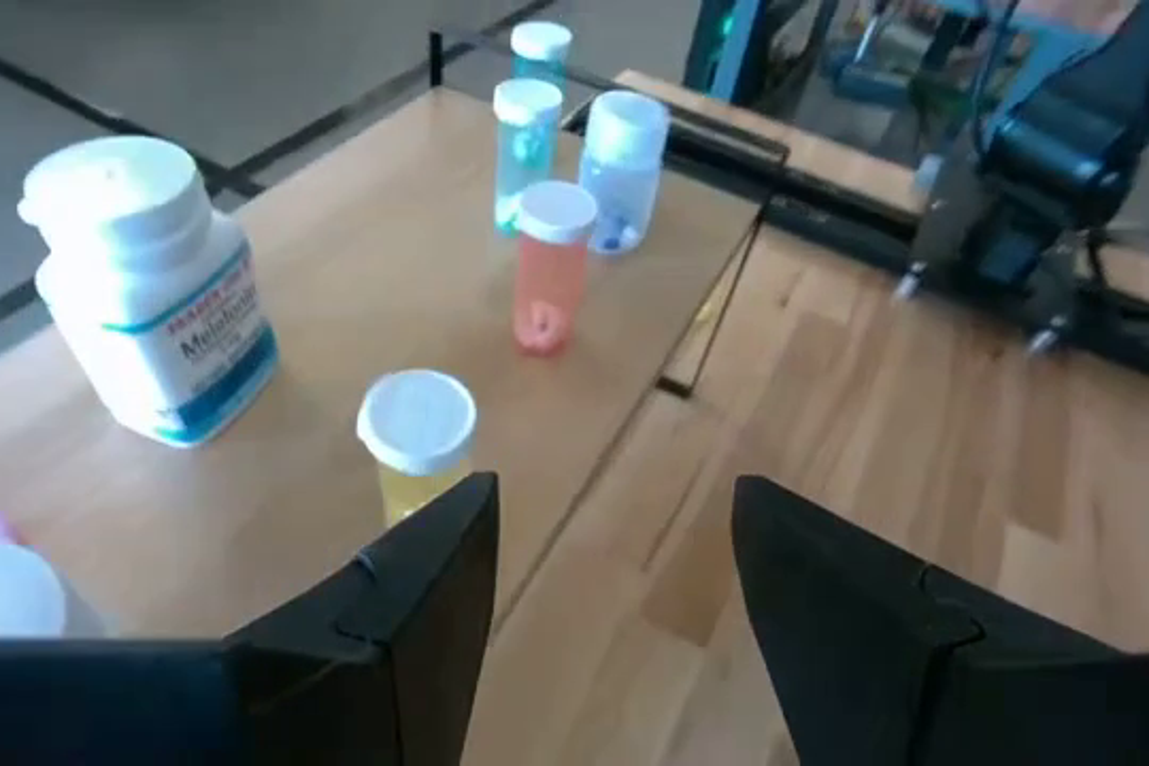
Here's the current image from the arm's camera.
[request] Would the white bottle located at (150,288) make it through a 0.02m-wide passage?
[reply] nope
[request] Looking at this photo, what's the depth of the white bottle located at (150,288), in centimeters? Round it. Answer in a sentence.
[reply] From the lens, the white bottle located at (150,288) is about 18cm away.
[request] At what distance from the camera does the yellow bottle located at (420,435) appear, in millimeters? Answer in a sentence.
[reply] The distance between the lens and the yellow bottle located at (420,435) is 160mm.
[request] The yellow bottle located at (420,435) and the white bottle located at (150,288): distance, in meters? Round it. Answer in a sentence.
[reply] A string stretched from the yellow bottle located at (420,435) to the white bottle located at (150,288) would measure 0.08m.
